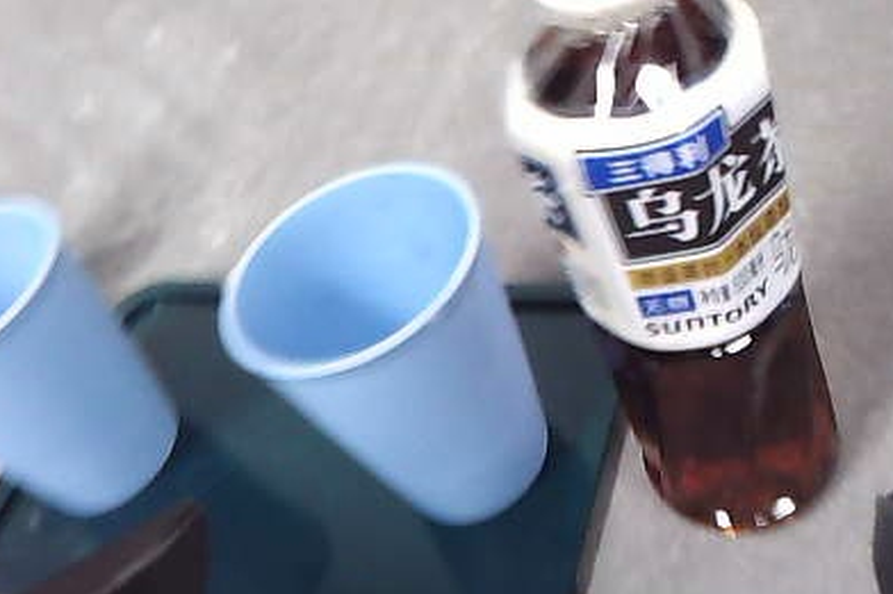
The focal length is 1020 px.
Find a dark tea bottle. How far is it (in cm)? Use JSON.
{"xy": [682, 196], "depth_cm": 22.8}
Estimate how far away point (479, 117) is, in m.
0.514
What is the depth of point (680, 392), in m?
0.288
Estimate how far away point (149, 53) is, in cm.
66.4
